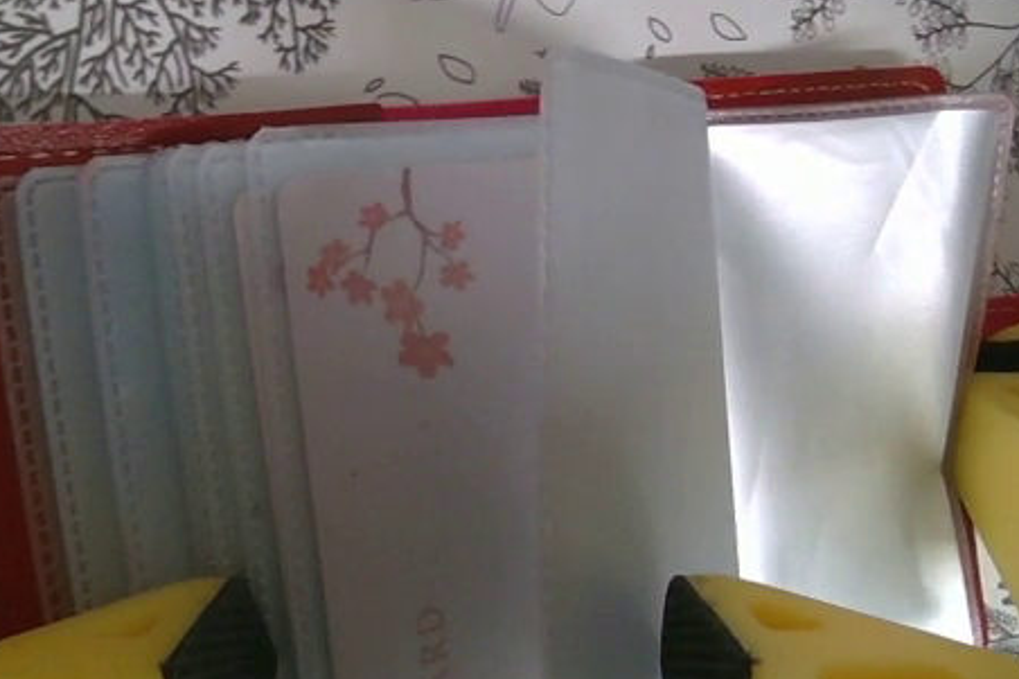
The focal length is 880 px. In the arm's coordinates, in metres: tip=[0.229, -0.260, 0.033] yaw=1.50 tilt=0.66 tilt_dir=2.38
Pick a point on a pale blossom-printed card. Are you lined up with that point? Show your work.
Pale blossom-printed card: at (413, 429)
Going straight down, the gripper lands at: (436, 601)
Offset right in the image ~ -0.002 m
Offset up in the image ~ 0.020 m
Image right, in the arm's axes = (cos(yaw), sin(yaw)) = (cos(1.50), sin(1.50)) = (0.071, 0.997)
Image up, in the arm's axes = (-sin(yaw), cos(yaw)) = (-0.997, 0.071)
Move = offset right * image right + offset up * image up = -0.002 * (0.071, 0.997) + 0.020 * (-0.997, 0.071) = (-0.020, -0.001) m
Goal = tip + move = (0.229, -0.260) + (-0.020, -0.001) = (0.209, -0.261) m
Length of the move = sqrt((-0.020)**2 + (-0.001)**2) = 0.02002 m
Lined up (within 0.02 m)? 0.02002 >= 0.02, so no
